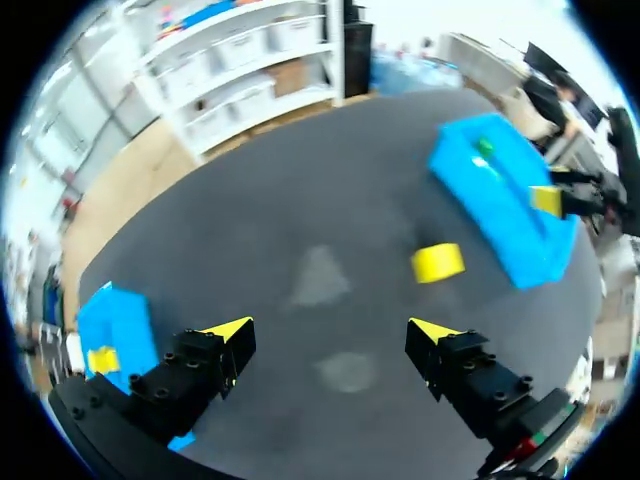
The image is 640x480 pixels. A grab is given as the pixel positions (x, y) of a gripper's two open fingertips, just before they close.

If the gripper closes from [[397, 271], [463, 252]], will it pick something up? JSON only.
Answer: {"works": true}

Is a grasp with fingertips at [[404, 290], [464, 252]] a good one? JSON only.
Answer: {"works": true}

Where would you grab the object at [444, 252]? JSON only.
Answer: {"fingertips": [[427, 242], [441, 289]]}

